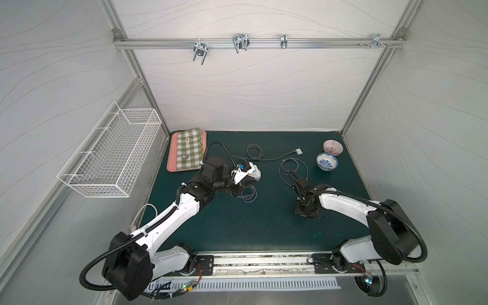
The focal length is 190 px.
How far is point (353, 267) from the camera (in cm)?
74.5
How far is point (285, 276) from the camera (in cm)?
73.1
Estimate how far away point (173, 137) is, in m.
1.191
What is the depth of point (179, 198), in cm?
53.1
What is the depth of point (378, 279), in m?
0.726
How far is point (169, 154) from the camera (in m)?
1.096
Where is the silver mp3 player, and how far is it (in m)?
(299, 152), 1.118 m
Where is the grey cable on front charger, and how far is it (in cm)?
(248, 191), 95.6 cm
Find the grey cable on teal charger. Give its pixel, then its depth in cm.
(255, 151), 111.7 cm
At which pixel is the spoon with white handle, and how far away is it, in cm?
(185, 156), 109.2 cm
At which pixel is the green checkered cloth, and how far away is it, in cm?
(189, 141), 117.8 cm
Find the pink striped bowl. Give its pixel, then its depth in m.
(334, 147), 1.119 m
